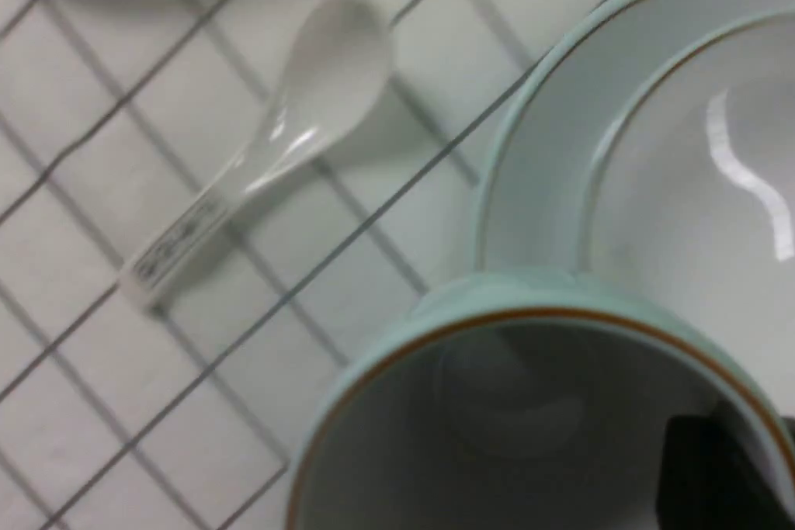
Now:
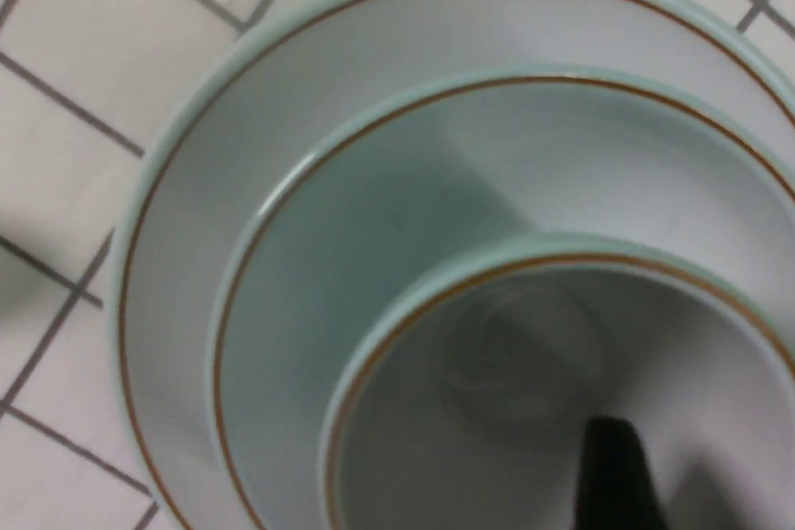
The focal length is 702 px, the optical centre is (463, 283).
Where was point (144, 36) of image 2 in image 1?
out of view
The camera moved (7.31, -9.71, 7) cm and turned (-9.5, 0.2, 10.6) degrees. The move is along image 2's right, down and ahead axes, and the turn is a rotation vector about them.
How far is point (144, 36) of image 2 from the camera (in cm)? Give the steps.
Same point in image 1: out of view, so can't triangulate
Estimated depth ≈ 18.4 cm
